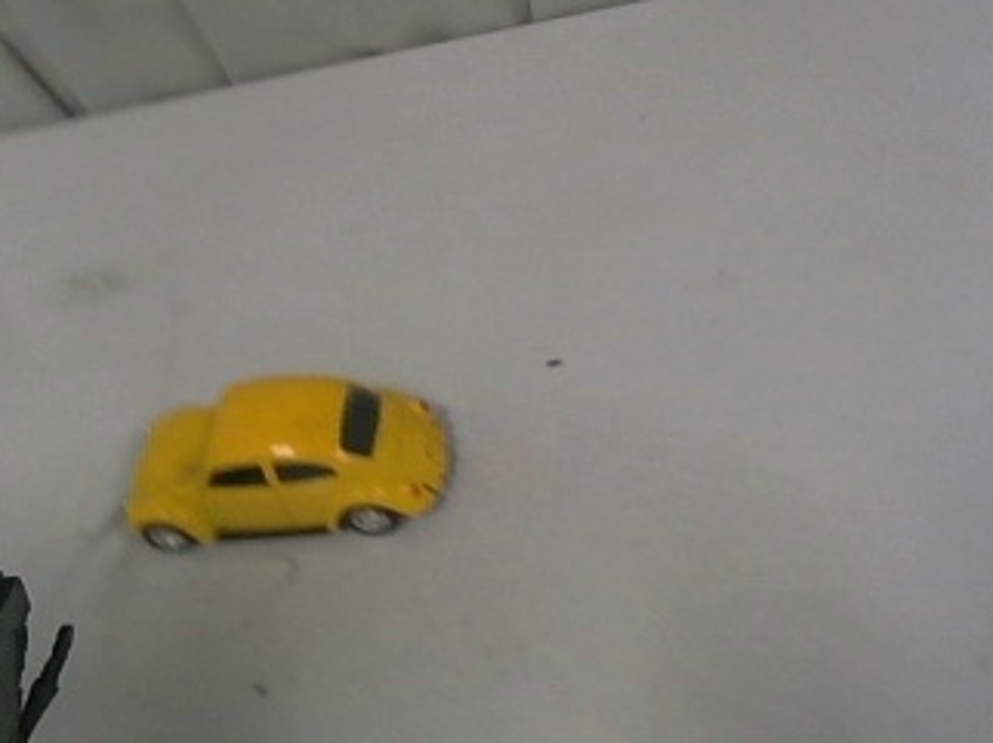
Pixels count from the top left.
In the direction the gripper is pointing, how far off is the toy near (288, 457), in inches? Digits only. 8.4
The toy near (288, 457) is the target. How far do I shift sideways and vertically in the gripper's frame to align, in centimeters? left: 3.4 / down: 14.9
